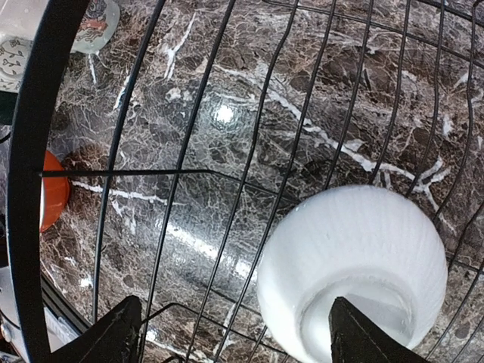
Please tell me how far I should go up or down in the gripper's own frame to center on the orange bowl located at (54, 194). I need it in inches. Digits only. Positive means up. -1.3
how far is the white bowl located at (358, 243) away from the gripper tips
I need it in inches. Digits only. 2.3
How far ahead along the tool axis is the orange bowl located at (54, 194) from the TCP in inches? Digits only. 6.1
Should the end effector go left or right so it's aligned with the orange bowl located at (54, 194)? left
